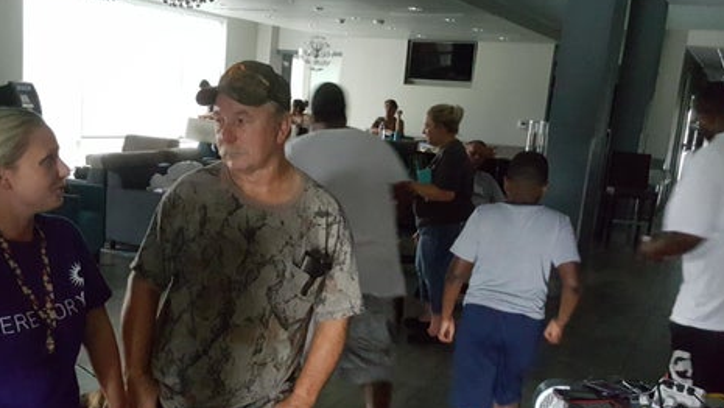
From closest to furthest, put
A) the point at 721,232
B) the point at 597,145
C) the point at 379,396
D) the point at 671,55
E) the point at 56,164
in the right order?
the point at 56,164 → the point at 721,232 → the point at 379,396 → the point at 597,145 → the point at 671,55

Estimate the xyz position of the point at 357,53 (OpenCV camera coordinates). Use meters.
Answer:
(-0.12, -3.32, 16.67)

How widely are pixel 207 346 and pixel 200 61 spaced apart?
14015mm

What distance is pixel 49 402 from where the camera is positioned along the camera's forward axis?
1.51 m

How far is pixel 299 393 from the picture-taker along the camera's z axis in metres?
1.65

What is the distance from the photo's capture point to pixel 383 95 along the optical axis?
16.5m

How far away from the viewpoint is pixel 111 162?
259 inches

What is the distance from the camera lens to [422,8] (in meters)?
10.4

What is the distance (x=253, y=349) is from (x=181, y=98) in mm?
13765

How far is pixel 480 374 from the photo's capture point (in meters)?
2.80

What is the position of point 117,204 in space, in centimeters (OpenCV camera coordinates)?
(-215, 1, 640)

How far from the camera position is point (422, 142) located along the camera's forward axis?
1169 centimetres

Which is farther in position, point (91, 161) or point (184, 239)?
point (91, 161)

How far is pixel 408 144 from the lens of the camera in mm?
9088

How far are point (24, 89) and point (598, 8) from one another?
299 inches

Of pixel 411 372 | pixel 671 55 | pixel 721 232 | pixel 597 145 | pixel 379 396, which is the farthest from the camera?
pixel 671 55

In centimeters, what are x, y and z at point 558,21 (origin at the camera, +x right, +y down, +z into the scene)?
(352, -329, 1391)

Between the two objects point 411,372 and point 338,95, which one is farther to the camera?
point 411,372

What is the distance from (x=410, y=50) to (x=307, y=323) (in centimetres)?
1481

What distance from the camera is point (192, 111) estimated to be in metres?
15.1

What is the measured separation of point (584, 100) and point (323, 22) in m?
8.06

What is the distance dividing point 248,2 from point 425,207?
7.59m

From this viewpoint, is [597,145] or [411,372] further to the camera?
[597,145]
